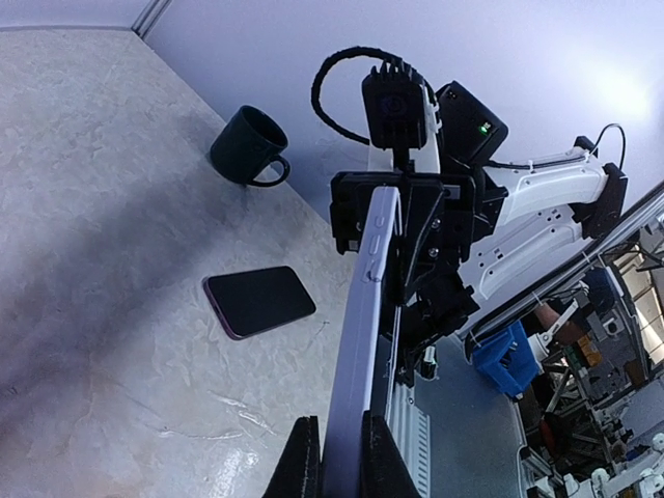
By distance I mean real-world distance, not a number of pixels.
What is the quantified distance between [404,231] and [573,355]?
4211mm

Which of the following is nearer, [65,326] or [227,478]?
[65,326]

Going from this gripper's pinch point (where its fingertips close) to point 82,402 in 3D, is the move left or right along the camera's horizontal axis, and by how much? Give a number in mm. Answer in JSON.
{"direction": "left", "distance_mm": 171}

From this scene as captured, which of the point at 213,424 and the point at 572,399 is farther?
the point at 572,399

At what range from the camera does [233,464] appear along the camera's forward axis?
0.25m

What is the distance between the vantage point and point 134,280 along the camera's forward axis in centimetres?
29.1

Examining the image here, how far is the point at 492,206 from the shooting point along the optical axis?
34.7cm

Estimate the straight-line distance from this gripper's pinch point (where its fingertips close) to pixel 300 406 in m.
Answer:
0.28

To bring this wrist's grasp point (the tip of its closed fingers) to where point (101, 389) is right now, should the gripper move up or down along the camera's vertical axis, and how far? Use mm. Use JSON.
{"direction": "down", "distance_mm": 48}

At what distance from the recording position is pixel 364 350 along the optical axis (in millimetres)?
107

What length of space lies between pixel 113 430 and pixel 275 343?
20.3 centimetres

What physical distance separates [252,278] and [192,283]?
7.9 cm

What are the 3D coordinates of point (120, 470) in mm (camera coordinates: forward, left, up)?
(184, 140, -146)

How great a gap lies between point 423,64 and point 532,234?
34.9cm

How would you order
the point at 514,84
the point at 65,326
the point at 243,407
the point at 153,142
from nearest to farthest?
1. the point at 65,326
2. the point at 243,407
3. the point at 153,142
4. the point at 514,84

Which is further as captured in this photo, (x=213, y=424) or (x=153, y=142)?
(x=153, y=142)

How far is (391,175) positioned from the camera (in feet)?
0.80

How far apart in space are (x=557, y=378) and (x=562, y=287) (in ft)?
11.33

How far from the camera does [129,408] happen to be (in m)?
0.22

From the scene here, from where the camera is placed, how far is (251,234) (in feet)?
1.55

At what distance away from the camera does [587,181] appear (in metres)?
0.38

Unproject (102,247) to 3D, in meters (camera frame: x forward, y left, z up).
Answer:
(0.281, 0.204, 0.002)

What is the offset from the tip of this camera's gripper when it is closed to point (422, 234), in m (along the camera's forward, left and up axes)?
(0.108, -0.049, 0.059)

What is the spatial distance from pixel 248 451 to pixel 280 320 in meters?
0.16

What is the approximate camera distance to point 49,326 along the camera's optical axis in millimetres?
204

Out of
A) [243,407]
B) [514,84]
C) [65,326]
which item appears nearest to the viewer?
[65,326]

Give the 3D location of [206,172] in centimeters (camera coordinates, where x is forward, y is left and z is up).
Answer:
(47.8, 17.3, 10.6)
